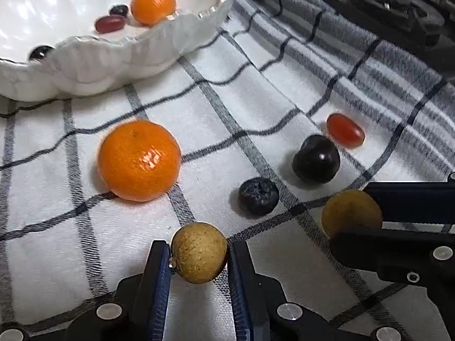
The distance from the checked cloth at [16, 178] to the small round tan fruit at [200, 253] is 5.7 inches.
The checked cloth at [16, 178] appears at a camera distance of 7.5 inches.
The small round tan fruit at [200, 253] measures 0.8 inches across.
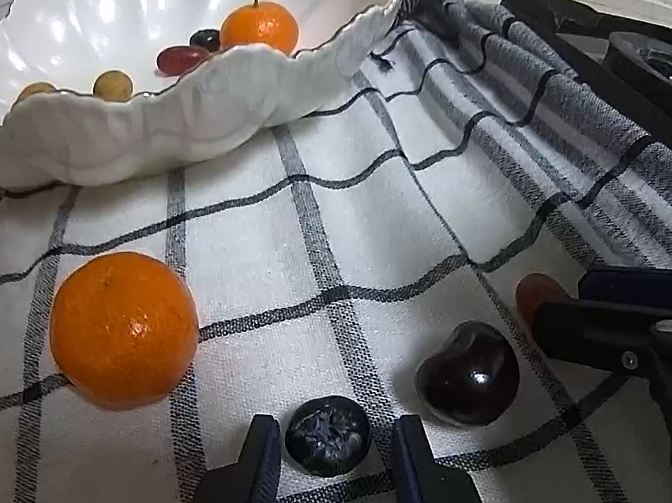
The distance from the blueberry at [327, 445] to the dark cherry at [467, 374] is 1.6 inches.
The white scalloped bowl at [88, 148] appears at a camera distance of 5.8 inches.
The dark cherry at [467, 374] measures 1.1 inches across.
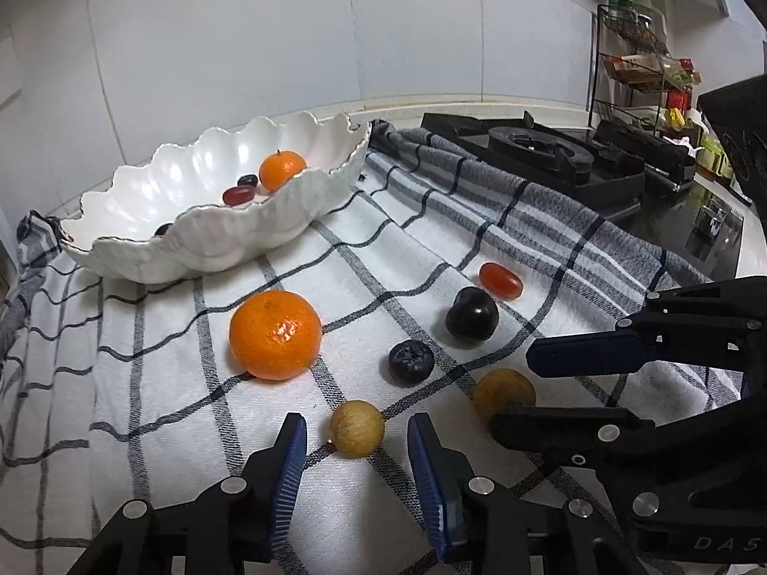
The distance from the small yellow longan at [358, 428] to the red grape tomato at [500, 279] is 5.0 inches.
The small yellow longan at [358, 428] appears at a camera distance of 5.0 inches.
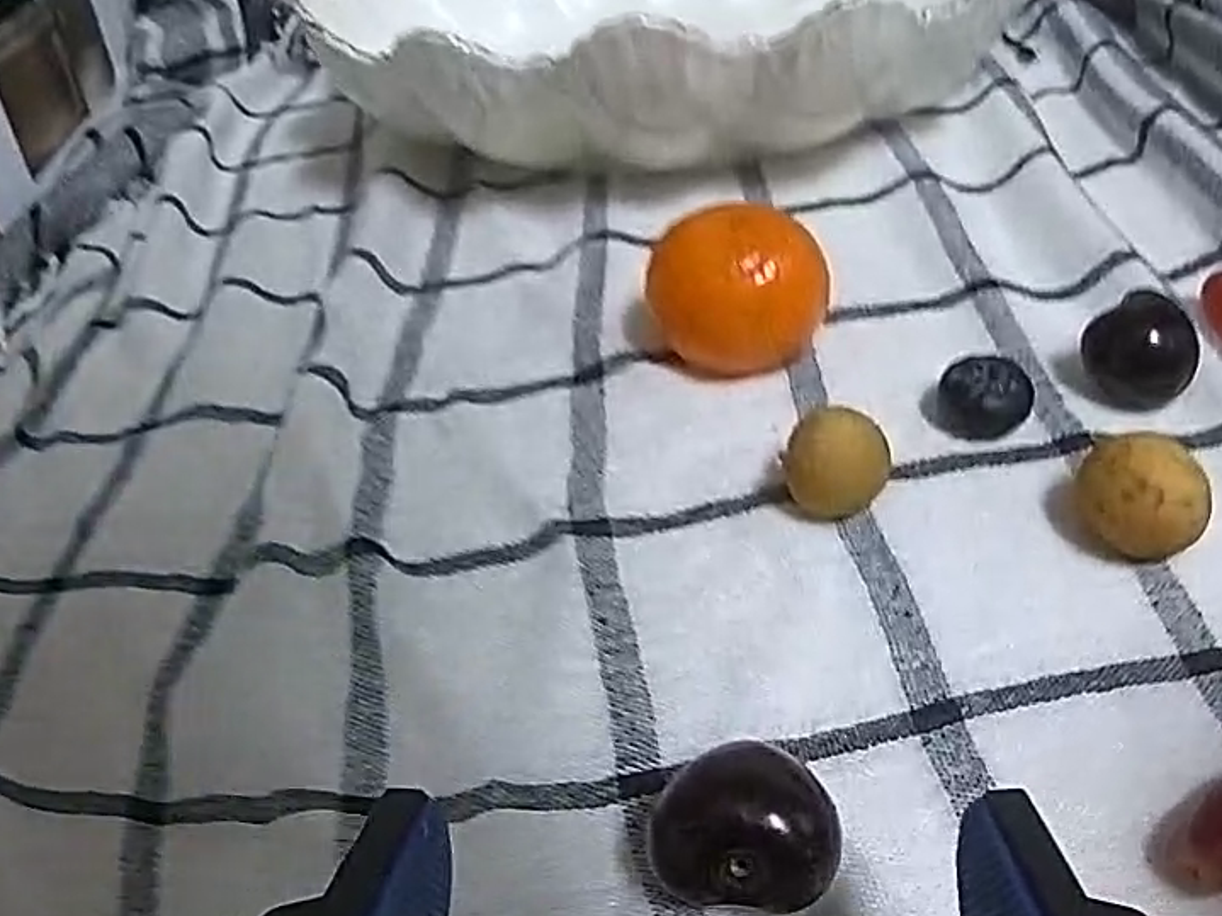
The distance from the dark cherry at [745, 828] to the white scalloped bowl at [663, 24] is 8.0 inches.
The white scalloped bowl at [663, 24] appears at a camera distance of 9.8 inches.
